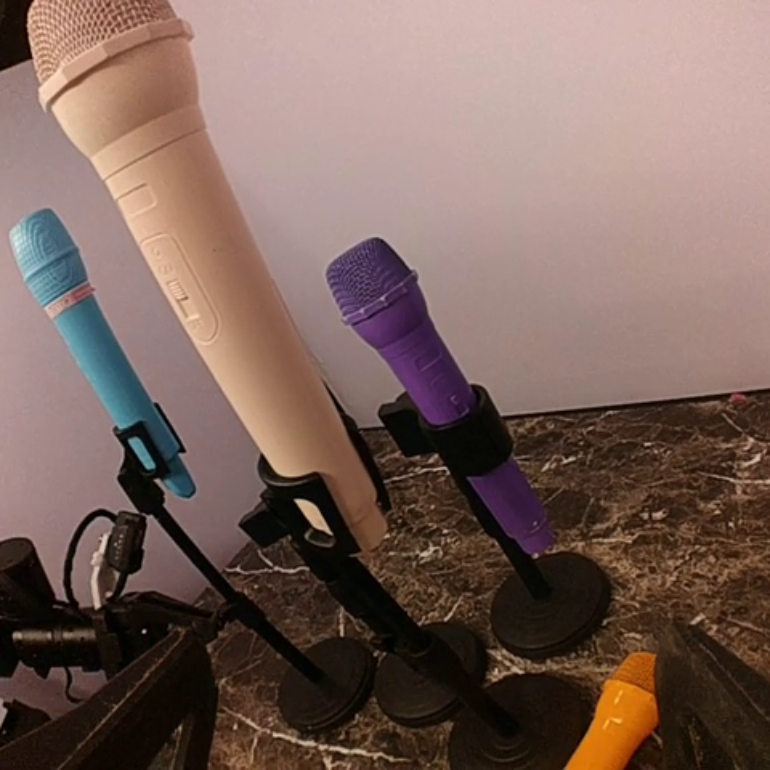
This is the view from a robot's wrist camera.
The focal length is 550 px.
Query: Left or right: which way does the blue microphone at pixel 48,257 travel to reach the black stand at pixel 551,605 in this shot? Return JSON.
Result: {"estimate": "right"}
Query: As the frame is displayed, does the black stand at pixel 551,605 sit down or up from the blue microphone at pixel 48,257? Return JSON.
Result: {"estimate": "down"}
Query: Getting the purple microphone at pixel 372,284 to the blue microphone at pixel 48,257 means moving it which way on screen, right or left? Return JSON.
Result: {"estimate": "left"}
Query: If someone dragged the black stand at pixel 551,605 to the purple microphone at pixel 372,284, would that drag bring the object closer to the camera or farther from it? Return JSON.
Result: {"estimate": "closer"}
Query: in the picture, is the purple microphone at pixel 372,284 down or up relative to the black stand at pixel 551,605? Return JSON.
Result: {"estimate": "up"}
